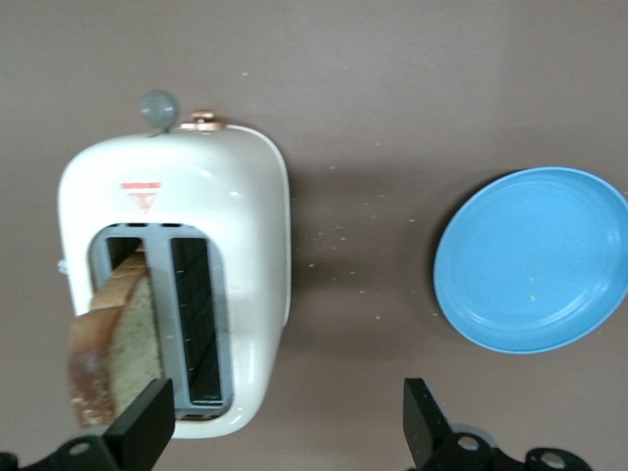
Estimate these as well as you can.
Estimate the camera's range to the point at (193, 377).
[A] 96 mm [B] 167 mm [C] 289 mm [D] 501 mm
[C]
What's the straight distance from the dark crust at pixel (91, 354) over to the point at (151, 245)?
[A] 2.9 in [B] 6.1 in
[A]
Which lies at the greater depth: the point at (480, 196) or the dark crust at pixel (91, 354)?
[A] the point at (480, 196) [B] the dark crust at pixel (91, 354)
[A]
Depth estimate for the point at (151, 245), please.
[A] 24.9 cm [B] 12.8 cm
[A]
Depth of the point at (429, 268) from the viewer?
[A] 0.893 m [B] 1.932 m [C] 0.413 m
[C]
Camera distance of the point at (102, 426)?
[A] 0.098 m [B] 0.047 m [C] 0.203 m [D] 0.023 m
[C]
